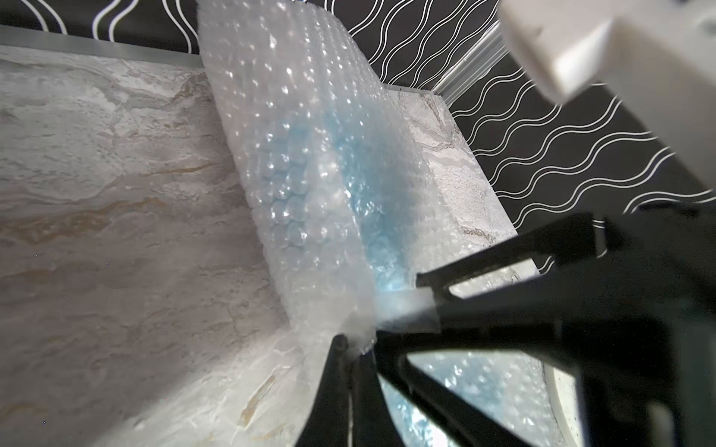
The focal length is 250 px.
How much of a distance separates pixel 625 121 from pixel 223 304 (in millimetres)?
487

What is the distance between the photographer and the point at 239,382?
12.9cm

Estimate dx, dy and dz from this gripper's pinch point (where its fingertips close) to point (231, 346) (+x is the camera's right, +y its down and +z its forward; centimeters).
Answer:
(-6.5, 1.6, 3.7)

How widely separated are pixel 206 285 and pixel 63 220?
67 mm

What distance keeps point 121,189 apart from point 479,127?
50.0 cm

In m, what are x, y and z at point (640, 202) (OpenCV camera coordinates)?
(0.373, -0.013, 0.324)

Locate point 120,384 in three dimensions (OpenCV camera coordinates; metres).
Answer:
(-0.099, 0.068, 0.106)

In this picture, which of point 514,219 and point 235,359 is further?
point 514,219

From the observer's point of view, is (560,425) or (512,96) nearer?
(560,425)

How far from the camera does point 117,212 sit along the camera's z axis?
12.7cm

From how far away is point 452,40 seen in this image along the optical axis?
14.45 inches

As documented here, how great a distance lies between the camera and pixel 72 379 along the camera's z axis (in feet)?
0.33

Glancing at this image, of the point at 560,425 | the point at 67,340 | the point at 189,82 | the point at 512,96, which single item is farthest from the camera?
the point at 512,96

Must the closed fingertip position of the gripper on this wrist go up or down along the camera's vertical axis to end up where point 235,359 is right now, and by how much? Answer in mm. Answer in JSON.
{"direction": "down", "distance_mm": 22}

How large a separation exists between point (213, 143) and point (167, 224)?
6.0 centimetres

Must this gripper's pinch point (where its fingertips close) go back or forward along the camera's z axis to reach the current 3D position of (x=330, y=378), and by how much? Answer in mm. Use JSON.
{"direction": "back", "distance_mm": 23}

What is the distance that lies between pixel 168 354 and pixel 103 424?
2.8cm

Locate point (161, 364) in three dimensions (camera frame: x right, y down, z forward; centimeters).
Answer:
(-8.8, 6.5, 11.5)

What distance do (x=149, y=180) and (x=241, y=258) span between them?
64mm

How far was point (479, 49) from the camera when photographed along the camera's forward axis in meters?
0.41

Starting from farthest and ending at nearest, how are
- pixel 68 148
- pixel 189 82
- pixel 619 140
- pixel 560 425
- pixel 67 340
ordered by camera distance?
pixel 619 140, pixel 560 425, pixel 189 82, pixel 68 148, pixel 67 340

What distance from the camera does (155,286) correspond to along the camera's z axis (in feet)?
0.41

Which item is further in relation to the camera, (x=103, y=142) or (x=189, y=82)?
(x=189, y=82)

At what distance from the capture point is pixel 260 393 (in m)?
0.13

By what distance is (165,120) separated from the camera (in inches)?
6.18

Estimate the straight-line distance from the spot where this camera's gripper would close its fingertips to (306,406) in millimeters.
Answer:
74

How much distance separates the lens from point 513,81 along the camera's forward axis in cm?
40.6
